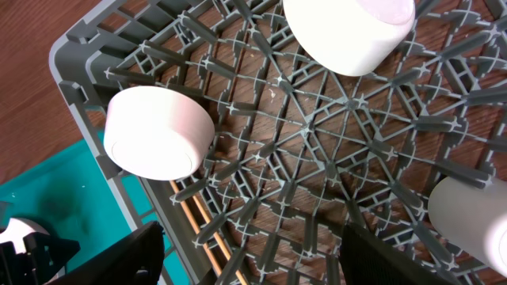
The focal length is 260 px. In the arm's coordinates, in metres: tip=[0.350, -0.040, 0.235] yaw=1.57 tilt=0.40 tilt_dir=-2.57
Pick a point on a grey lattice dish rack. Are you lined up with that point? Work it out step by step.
Grey lattice dish rack: at (299, 173)
Where the gripper would land: (294, 152)
Offset right in the image ≈ 0.007 m
Offset up in the image ≈ -0.027 m
Image right, in the arm's axes = (cos(yaw), sin(yaw)) = (cos(1.57), sin(1.57)) = (0.001, 1.000)
Image up, in the arm's axes = (-sin(yaw), cos(yaw)) = (-1.000, 0.001)
Move = offset right · image right + offset up · image up = 0.007 · (0.001, 1.000) + (-0.027) · (-1.000, 0.001) = (0.027, 0.007) m
New position = tip + move = (0.350, -0.040) + (0.027, 0.007) = (0.377, -0.033) m
Distance to move = √(0.027² + 0.007²) = 0.028 m
Lined up (within 0.02 m)? 0.028 ≥ 0.02, so no
